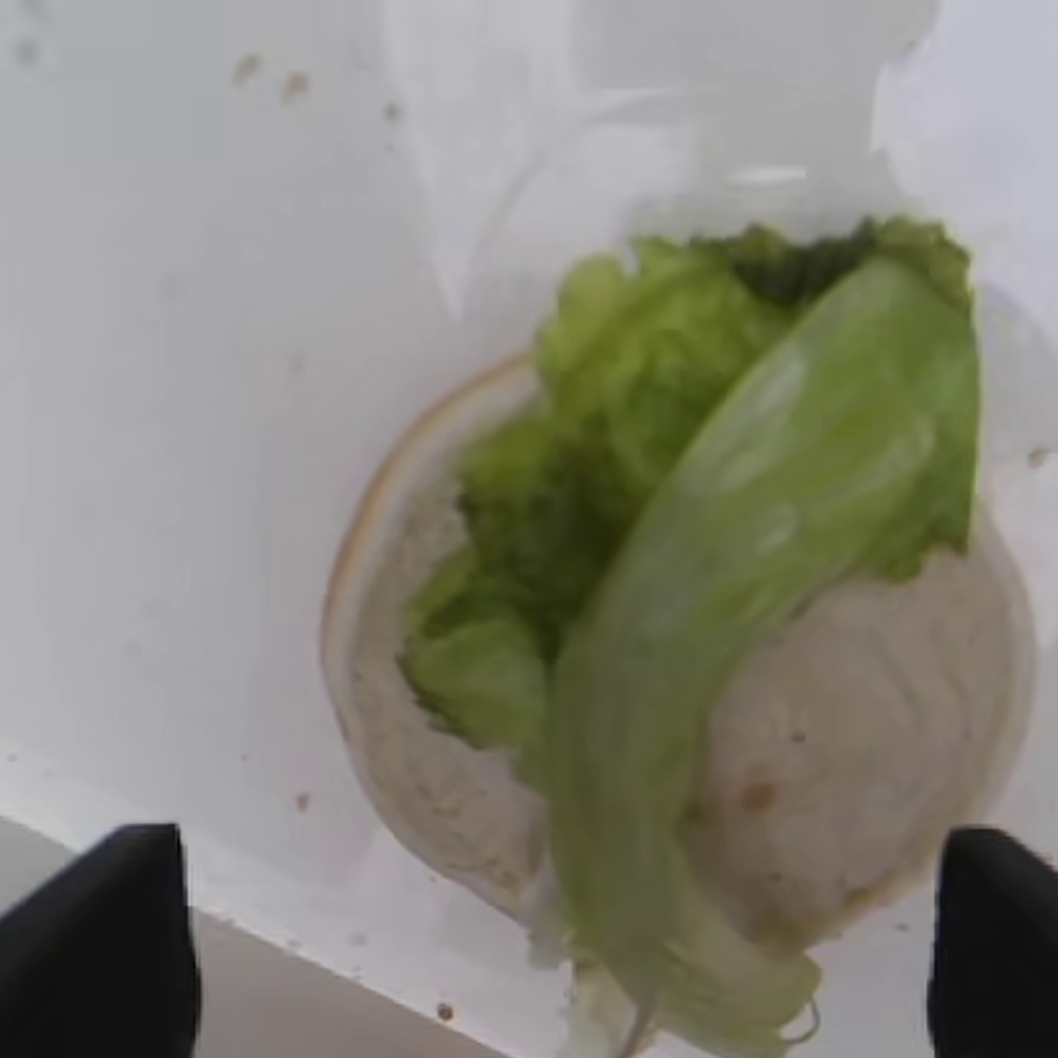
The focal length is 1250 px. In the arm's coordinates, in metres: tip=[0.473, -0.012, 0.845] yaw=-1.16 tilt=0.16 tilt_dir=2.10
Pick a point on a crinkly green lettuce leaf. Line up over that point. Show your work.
Crinkly green lettuce leaf: pixel (727, 541)
Spot straight below the gripper: (602, 767)
Offset right in the image ≈ 0.013 m
Offset up in the image ≈ 0.027 m
Image right, in the arm's axes = (cos(yaw), sin(yaw)) = (cos(-1.16), sin(-1.16)) = (0.399, -0.917)
Image up, in the arm's axes = (-sin(yaw), cos(yaw)) = (0.917, 0.399)
Move = offset right · image right + offset up · image up = 0.013 · (0.399, -0.917) + 0.027 · (0.917, 0.399) = (0.030, -0.001) m
Target = tip + move = (0.473, -0.012) + (0.030, -0.001) = (0.503, -0.013) m
Length of the move = √(0.030² + (-0.001)²) = 0.030 m
Lined up already (within 0.02 m)? 0.030 ≥ 0.02, so no
